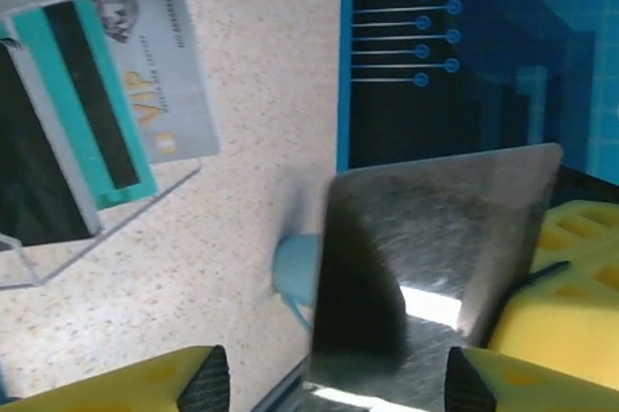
Prompt: Which side of the teal card near column 62, row 79, left or right in the image, would need padding to protect it from a sideways knock against the silvery card near column 437, row 222?
Response: right

Prompt: To carry the pale grey card near column 175, row 46 over to the silvery card near column 437, row 222, should the arm head toward the left side of the frame?
Response: no

Prompt: Judging by the camera image, is 'the gripper is not to the right of the pale grey card near column 175, row 46' true or false?
Response: false

